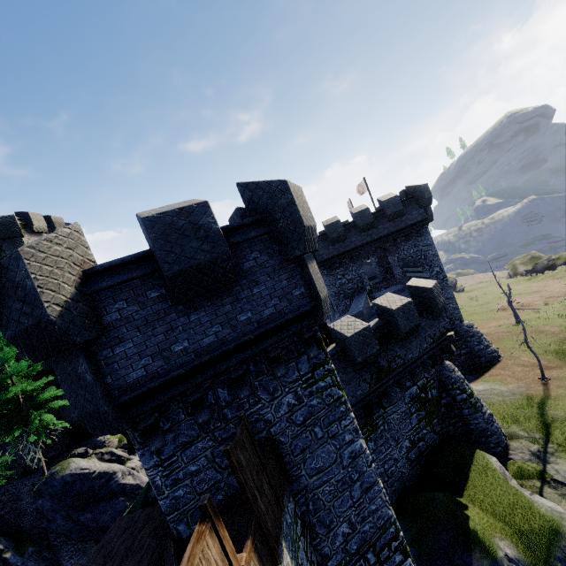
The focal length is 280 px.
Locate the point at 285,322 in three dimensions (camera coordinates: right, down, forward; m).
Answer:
(0.05, 0.94, 6.77)

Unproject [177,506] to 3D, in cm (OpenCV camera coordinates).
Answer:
(-220, 465, 589)

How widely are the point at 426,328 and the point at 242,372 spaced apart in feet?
41.7

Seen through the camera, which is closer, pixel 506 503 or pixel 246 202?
pixel 246 202

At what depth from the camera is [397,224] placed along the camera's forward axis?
78.2ft

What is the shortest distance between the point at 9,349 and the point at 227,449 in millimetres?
21374

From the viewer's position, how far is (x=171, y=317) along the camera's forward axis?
5.83 meters

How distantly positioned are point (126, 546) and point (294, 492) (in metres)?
3.89

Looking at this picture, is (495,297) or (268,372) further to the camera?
(495,297)

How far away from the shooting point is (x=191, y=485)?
6.04m

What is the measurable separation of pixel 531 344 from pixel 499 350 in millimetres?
2278

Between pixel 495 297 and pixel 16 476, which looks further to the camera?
pixel 495 297

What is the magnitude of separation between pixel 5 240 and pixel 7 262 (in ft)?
84.9

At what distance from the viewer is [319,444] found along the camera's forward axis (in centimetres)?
728

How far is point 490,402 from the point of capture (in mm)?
18484

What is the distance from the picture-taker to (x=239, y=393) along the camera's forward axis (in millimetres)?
6504

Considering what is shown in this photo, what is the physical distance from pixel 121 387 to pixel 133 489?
2234 cm

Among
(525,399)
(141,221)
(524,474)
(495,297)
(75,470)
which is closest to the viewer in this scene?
(141,221)

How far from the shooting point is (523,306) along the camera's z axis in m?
37.0

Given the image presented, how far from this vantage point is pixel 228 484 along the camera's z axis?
20.8 feet

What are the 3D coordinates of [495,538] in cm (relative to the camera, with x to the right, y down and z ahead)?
(833, 999, 1108)

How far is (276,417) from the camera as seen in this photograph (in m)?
6.93

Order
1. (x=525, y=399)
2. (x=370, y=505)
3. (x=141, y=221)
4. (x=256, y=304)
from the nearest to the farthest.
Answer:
(x=141, y=221)
(x=256, y=304)
(x=370, y=505)
(x=525, y=399)
